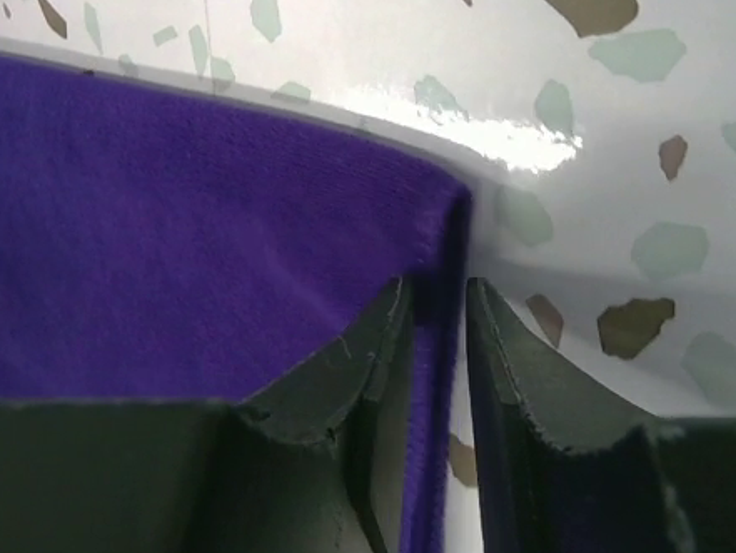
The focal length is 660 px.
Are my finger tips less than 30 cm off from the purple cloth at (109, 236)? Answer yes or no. yes
